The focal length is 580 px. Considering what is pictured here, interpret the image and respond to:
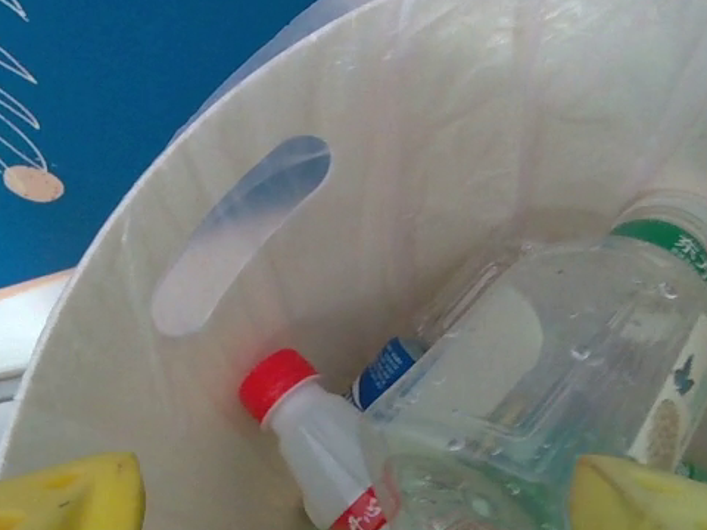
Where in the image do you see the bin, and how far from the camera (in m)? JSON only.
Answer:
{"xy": [161, 408], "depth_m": 0.196}

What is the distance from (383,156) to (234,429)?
123 millimetres

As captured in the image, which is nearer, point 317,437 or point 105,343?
point 105,343

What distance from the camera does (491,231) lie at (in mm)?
273

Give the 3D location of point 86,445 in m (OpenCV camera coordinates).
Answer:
(-0.080, 0.054, 0.170)

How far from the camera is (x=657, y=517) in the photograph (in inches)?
2.76

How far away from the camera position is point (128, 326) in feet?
0.596

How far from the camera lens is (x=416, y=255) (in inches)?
10.73

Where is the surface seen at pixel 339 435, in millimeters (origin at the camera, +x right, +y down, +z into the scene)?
(-5, 61, 207)

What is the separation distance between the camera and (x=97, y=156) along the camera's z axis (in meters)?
0.339

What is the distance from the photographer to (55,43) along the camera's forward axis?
0.886 ft

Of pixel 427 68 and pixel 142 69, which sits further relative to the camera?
pixel 142 69

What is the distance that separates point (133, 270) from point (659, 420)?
15.4 centimetres

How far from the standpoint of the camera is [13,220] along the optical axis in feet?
1.274

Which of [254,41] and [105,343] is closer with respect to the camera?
[105,343]

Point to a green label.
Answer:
(667,242)

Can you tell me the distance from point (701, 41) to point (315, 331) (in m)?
0.176

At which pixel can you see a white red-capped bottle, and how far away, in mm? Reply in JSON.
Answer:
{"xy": [315, 445], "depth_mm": 207}

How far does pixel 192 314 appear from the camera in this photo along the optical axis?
205 mm

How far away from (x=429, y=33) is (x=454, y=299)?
5.04 inches
